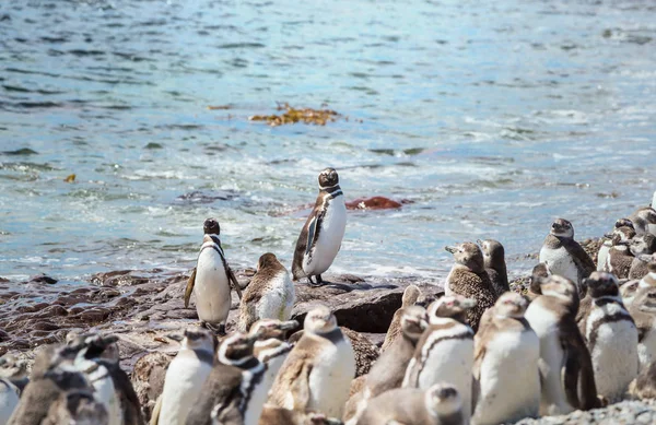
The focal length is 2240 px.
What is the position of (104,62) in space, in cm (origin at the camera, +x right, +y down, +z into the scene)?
(-614, -411, 6162)

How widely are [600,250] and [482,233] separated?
8062 mm

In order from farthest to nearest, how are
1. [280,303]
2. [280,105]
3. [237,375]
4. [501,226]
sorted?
[280,105], [501,226], [280,303], [237,375]

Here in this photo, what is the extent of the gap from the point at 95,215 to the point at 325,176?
11.0 meters

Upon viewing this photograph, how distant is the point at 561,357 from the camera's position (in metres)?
11.0

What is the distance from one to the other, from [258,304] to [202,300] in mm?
1157

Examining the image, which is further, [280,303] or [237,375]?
[280,303]

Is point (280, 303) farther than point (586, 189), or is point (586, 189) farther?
point (586, 189)

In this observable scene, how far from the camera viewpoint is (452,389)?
9273 millimetres

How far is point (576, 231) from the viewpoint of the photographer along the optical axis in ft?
88.9

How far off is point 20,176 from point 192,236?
7.87 meters

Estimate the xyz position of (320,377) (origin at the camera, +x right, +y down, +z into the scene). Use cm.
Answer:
(-4, 82, 1120)

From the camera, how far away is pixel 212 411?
10.1 meters

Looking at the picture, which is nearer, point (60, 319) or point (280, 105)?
point (60, 319)

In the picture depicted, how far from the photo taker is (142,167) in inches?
1484

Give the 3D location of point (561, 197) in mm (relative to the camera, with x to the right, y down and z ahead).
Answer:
(3399, -223, 32687)

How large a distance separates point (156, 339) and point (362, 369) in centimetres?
259

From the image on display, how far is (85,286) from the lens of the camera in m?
22.0

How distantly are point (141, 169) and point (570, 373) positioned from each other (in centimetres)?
2678

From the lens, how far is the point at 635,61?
68.4 meters

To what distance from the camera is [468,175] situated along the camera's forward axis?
36875 mm

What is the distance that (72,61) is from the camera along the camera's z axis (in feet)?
200

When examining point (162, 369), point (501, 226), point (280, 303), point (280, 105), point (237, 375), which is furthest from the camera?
point (280, 105)
